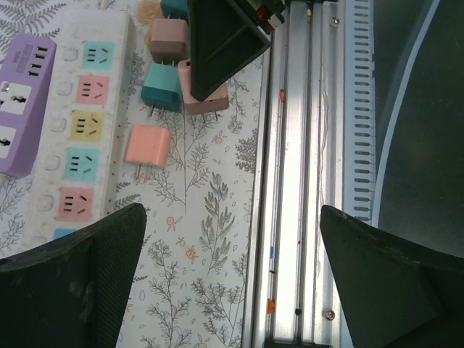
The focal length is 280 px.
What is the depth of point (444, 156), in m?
0.336
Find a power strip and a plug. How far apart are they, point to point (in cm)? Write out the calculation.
Power strip: pixel (73, 190), depth ≈ 28.9 cm
Plug: pixel (148, 144), depth ≈ 30.3 cm
Offset in the image plane ≈ 8.8 cm
Depth offset = 30.3 − 28.9 = 1.4 cm
Straight-line distance = √(offset in the image plane² + depth offset²) = √(8.8² + 1.4²) = 8.9 cm
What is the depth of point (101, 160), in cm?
29.6
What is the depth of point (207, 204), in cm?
32.0
